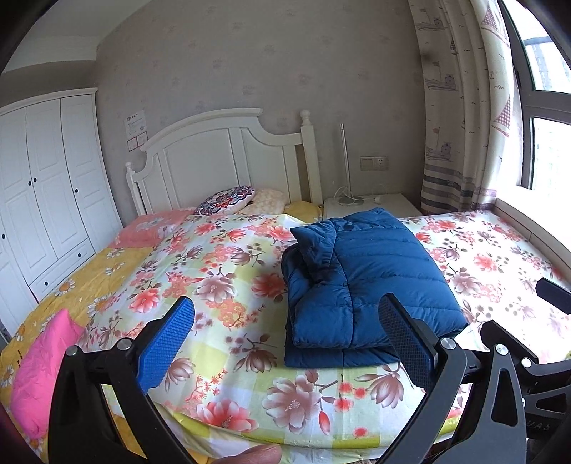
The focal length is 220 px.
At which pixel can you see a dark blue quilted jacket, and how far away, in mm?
[364, 286], 257 mm

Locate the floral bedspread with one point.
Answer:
(221, 286)

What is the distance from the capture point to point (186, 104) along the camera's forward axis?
3.978 feet

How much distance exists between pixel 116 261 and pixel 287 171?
120.2 cm

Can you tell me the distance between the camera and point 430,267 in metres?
0.276

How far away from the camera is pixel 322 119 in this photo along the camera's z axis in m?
1.147

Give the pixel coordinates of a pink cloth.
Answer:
[43, 371]

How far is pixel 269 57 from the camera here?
1009 millimetres

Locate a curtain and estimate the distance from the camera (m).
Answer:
(460, 124), 0.664 m

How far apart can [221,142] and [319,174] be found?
2.114 feet

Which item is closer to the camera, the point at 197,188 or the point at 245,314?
the point at 245,314

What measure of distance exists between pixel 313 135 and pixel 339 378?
1.180m

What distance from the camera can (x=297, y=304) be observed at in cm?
26.2

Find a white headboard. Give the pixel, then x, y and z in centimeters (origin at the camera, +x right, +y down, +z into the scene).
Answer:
[221,160], at (-42.2, -48.6, 132.1)

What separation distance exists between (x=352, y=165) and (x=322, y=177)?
0.195m

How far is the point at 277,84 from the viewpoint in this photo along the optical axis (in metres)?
1.089

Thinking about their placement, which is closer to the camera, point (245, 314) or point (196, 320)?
point (196, 320)

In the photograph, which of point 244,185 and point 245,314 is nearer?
point 245,314

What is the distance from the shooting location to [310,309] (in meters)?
0.240

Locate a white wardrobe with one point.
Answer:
(46, 199)

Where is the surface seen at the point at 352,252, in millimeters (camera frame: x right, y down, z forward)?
(97, 25, 317)

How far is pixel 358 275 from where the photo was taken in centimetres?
27.9

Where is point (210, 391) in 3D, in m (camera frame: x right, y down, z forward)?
(-0.110, 0.222, 0.242)
